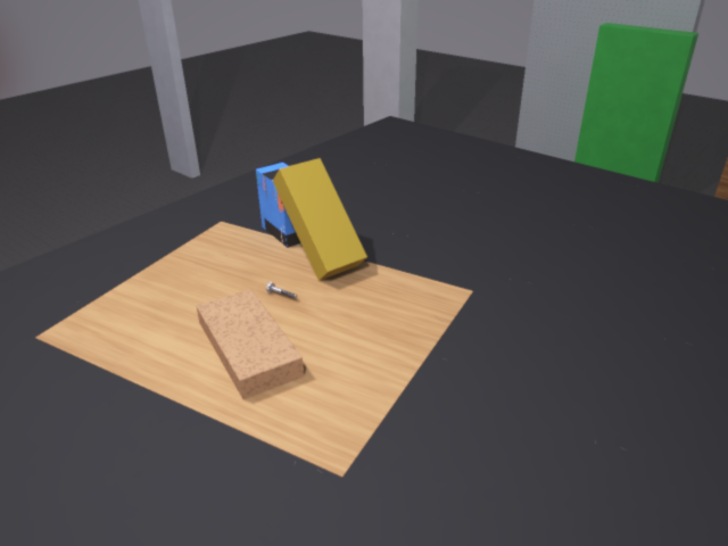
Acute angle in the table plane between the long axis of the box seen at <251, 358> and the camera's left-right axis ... 60°
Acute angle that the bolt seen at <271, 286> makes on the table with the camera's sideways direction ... 31°
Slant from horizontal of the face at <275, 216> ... 90°
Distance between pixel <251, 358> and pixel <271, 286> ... 0.17 metres
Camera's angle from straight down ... 58°
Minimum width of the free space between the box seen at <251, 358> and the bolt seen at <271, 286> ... 0.03 metres
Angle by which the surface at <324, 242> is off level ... 43°
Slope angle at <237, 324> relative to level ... 0°
